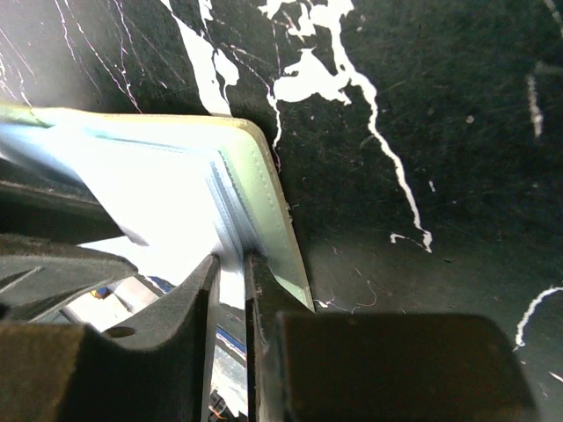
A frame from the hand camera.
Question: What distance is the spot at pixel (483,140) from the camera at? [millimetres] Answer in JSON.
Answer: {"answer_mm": 65}

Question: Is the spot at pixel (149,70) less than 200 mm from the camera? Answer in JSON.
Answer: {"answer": true}

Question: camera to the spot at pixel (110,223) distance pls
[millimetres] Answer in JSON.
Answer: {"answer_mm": 164}

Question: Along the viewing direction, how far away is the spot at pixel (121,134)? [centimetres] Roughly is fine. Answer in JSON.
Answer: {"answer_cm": 12}

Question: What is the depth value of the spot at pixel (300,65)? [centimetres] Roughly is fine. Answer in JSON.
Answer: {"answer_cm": 8}

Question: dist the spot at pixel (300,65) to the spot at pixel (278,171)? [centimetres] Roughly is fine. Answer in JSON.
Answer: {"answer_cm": 4}

